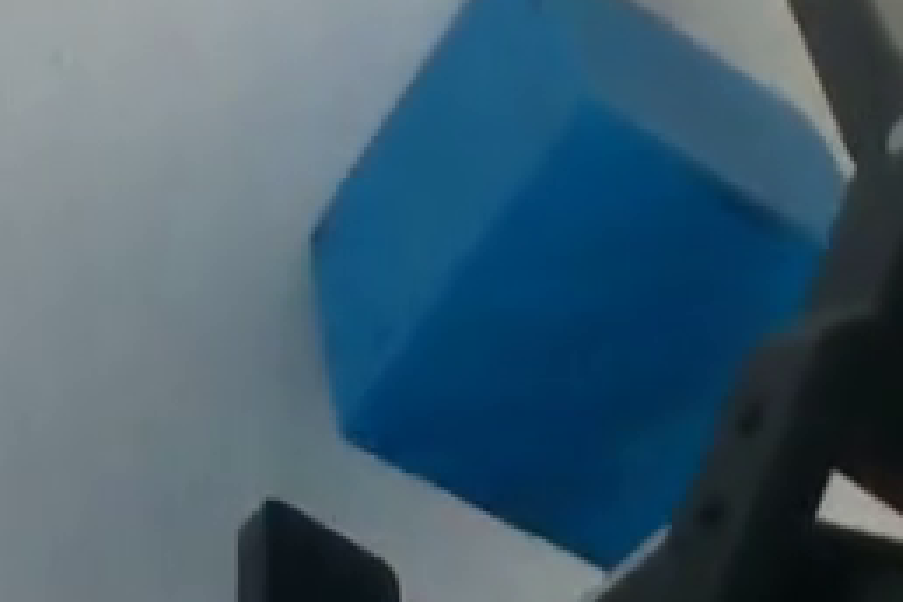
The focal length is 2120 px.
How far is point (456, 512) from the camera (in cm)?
31.0
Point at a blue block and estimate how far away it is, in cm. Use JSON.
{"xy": [582, 215], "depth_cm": 22.4}
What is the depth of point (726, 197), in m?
0.221
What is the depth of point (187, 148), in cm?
27.2
